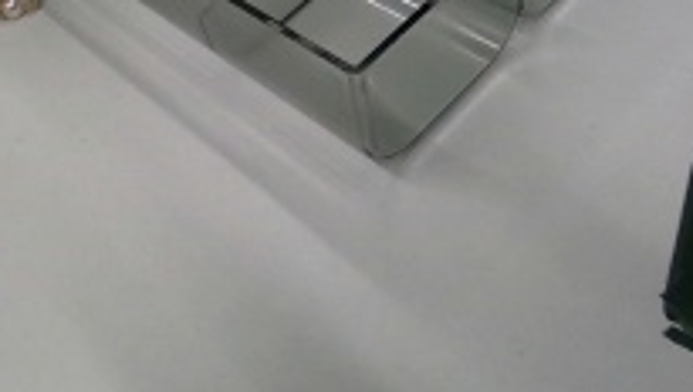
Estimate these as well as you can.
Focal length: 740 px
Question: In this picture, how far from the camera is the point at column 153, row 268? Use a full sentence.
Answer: The estimated depth of the point at column 153, row 268 from the camera is 188 mm.

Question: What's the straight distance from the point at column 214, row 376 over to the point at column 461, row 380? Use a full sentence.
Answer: The point at column 461, row 380 lies at a distance from the point at column 214, row 376 of about 55 mm.

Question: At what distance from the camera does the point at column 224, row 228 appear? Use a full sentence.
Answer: The camera sees the point at column 224, row 228 at a depth of 192 mm.

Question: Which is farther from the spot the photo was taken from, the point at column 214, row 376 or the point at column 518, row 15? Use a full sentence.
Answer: Of the point at column 214, row 376 and the point at column 518, row 15, the camera is farther from the point at column 518, row 15.

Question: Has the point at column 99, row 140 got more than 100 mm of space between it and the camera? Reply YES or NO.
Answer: YES

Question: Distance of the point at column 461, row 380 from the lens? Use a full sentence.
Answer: The point at column 461, row 380 has a depth from the camera of 166 mm.

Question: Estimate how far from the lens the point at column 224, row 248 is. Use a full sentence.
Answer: Relative to the camera, the point at column 224, row 248 sits at a depth of 189 mm.

